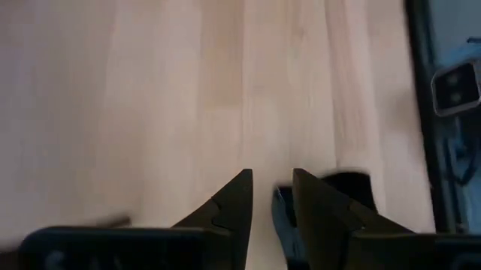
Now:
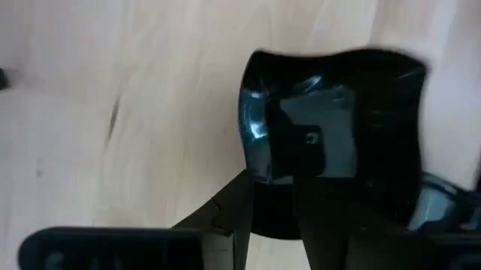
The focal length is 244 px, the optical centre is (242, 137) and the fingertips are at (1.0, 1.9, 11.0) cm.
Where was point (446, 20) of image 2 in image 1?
[376, 140]
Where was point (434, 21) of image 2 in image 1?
[369, 142]
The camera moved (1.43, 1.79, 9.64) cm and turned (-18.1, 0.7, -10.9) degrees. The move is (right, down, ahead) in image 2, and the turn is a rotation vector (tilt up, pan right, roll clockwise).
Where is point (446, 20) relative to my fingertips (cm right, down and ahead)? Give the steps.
In image 1: (376, 140)
Lens distortion: small
With the camera's turn undone = (376, 140) rotated by (18.1, -0.7, 10.9) degrees = (381, 88)
Shift in y = 88 − 20 = 68 px
Pixels from centre = 88 − 137 = -49 px
Depth = (focal length × move down − pixels from centre × move ahead) / shift = (244 × 1.79 − (-49) × 9.64) / 68 = (436.76 − (-472.36)) / 68 = 909.12 / 68 = 13.4 cm
Right of the camera = (x − centre x) × depth / focal length = (446 − 242) × 13.4 / 244 = 11.2 cm
Down from the camera = (y − centre y) × depth / focal length = (20 − 137) × 13.4 / 244 = -6.4 cm
Offset = (right, down, depth) − fingertips = (11.2, -6.4, 13.4) − (1.0, 1.9, 11.0) = (10.2, -8.3, 2.4) cm
Between the fingers? no
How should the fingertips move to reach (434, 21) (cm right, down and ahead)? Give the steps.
In image 1: (369, 142)
Lens distortion: small
With the camera's turn undone = (369, 142) rotated by (18.1, -0.7, 10.9) degrees = (373, 88)
Shift in y = 88 − 21 = 67 px
Pixels from centre = 88 − 137 = -49 px
Depth = (focal length × move down − pixels from centre × move ahead) / shift = (244 × 1.79 − (-49) × 9.64) / 67 = (436.76 − (-472.36)) / 67 = 909.12 / 67 = 13.6 cm
Right of the camera ≈ 10.8 cm
Down from the camera ≈ -6.6 cm
Offset = (right, down, depth) − fingertips = (10.8, -6.6, 13.6) − (1.0, 1.9, 11.0) = (9.8, -8.5, 2.6) cm
Between the fingers? no
